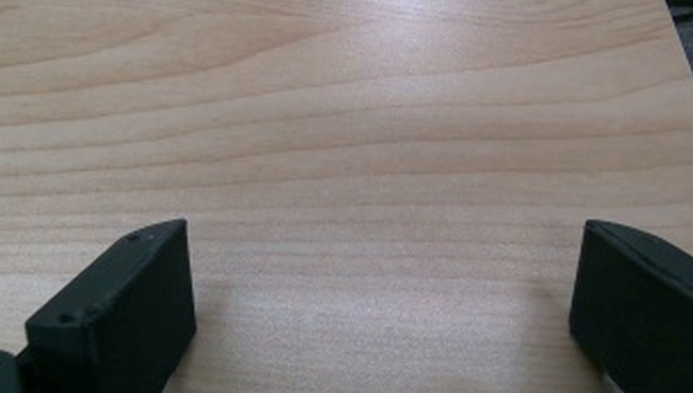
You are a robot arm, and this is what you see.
Ranking the spot at pixel <614, 103> and the spot at pixel <421, 350> by depth, the farther comes out as the spot at pixel <614, 103>.
The depth of the spot at pixel <378, 364> is 100 mm.
Seen from the camera, the spot at pixel <600, 261> lies at a depth of 83 mm.
The spot at pixel <415, 195> lies at roughly 120 mm from the camera.
Looking through the camera, the spot at pixel <527, 218> is about 117 mm away.
